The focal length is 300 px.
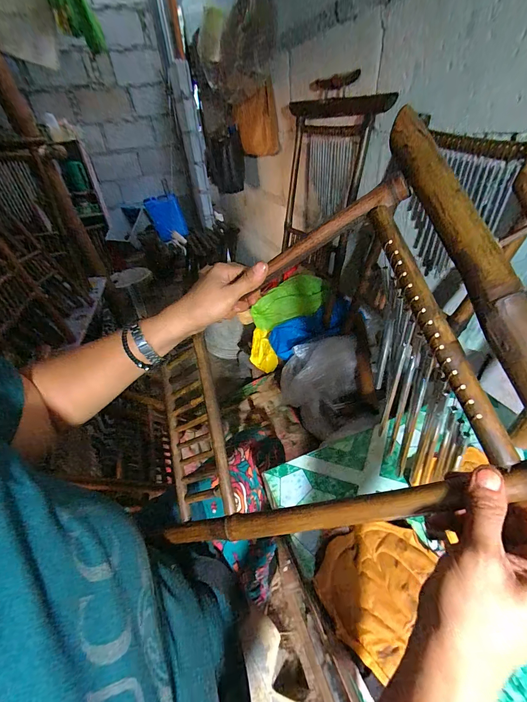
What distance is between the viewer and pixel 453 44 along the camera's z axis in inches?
18.16

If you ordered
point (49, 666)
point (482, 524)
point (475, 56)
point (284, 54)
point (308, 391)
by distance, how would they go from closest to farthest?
point (49, 666)
point (482, 524)
point (475, 56)
point (308, 391)
point (284, 54)

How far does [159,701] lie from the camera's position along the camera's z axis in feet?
0.600

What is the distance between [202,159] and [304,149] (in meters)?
1.547

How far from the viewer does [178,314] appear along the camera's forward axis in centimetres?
33.5

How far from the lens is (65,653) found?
0.526 ft

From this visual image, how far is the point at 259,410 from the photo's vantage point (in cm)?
111.6

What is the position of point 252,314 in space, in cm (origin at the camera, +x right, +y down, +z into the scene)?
(-3.6, -11.4, 92.7)

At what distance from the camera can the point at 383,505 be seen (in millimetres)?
242

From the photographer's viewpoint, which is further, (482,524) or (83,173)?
(83,173)

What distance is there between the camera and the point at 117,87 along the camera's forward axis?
6.861 ft

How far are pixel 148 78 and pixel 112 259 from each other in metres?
1.250

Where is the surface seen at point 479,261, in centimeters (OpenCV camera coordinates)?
(15.9, -6.6, 22.0)

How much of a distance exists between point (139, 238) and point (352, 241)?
205.7cm

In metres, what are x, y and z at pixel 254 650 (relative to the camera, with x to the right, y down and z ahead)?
(-0.013, 0.436, 0.434)

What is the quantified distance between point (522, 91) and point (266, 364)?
0.706 meters

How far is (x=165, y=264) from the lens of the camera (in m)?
2.369

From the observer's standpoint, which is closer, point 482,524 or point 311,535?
point 482,524

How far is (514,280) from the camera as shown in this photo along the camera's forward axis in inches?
8.27

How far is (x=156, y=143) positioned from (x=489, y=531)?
286.0 cm

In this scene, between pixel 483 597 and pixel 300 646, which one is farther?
pixel 300 646

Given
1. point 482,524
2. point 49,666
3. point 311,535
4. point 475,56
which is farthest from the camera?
point 475,56

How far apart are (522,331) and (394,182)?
16.0 centimetres
